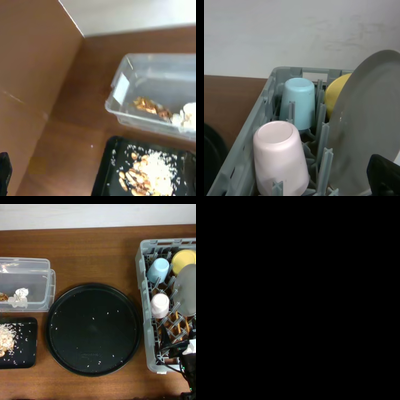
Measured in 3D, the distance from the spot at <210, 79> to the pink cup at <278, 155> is 51.8 centimeters.
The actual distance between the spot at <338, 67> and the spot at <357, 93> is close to 32.9 centimeters.
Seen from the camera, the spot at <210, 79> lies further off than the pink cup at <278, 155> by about 40.0 centimeters.
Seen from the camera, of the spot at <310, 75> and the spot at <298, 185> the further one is the spot at <310, 75>.
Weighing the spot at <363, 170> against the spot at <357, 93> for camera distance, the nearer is the spot at <363, 170>.
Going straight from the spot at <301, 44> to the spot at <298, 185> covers 44.7 centimeters.
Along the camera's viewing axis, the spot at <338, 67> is 60.2 centimeters out.
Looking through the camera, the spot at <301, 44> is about 57.0 centimeters away.
